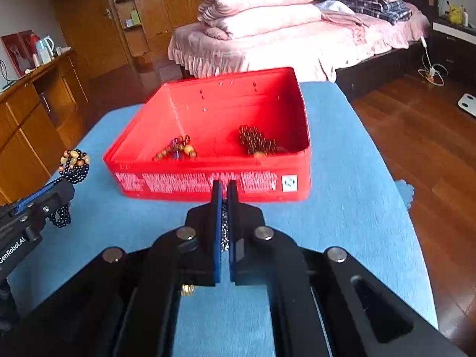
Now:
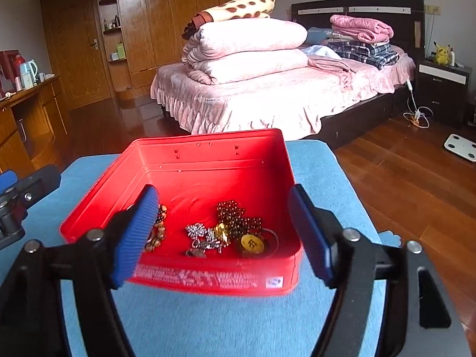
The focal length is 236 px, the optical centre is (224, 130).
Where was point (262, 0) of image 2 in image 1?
out of view
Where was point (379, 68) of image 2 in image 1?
[392, 23]
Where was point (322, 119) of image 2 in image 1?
[336, 70]
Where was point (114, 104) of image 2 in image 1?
[133, 69]
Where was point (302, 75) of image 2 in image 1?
[316, 28]
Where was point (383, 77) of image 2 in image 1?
[397, 33]
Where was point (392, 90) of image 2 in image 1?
[406, 46]
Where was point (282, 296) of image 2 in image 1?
[298, 201]
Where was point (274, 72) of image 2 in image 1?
[288, 25]
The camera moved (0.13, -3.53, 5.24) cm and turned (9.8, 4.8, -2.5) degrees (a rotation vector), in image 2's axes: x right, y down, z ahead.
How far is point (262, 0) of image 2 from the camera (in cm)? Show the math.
Same point in image 1: out of view, so can't triangulate
Depth ≈ 115.4 cm
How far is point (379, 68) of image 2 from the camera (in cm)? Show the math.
Same point in image 1: (392, 23)
Lens distortion: too large to triangulate
Depth ≈ 131.9 cm
